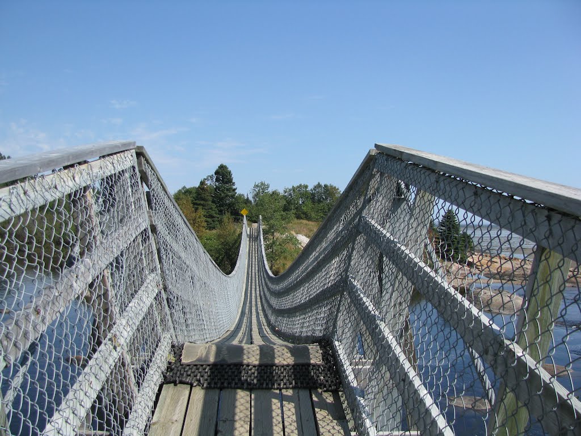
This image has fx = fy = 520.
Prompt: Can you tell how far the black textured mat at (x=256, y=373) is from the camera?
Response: Maybe 3.02 meters.

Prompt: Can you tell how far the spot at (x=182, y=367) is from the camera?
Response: Maybe 2.96 meters.

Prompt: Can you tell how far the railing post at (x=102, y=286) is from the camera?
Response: Maybe 2.19 meters.

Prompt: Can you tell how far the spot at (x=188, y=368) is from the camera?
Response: Maybe 2.97 meters.

